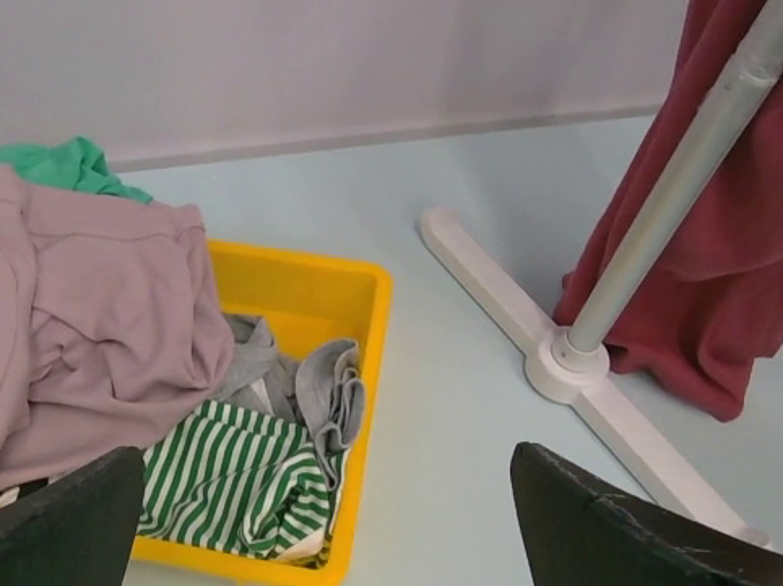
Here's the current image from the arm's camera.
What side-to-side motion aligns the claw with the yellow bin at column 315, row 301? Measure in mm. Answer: 11 mm to the left
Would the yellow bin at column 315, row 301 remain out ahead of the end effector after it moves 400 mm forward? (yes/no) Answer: No
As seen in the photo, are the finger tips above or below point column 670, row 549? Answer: Above
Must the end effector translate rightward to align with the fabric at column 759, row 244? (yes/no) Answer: Yes
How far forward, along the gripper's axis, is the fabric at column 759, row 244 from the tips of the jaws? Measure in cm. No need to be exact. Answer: Approx. 21 cm
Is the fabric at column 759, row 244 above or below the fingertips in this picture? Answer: Above
